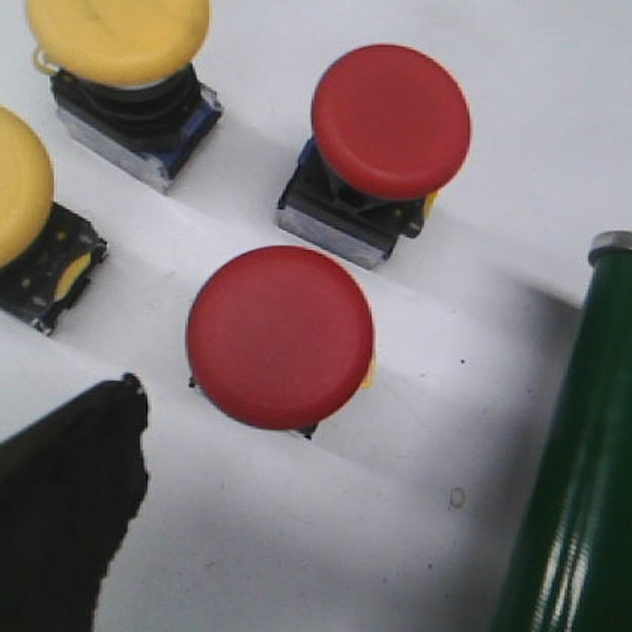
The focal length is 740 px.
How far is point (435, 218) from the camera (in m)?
0.25
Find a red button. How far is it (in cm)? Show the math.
Position in the image: (280, 319)
Edge pixels: (187, 337), (372, 337)
Apparent span = 372 - 187 = 185 px
Actual span ≈ 3.8 cm
Depth = focal length × actual span / apparent span = 740 × 3.8 / 185 = 15.2 cm
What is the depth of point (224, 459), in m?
0.21
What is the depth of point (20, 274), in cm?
17.6
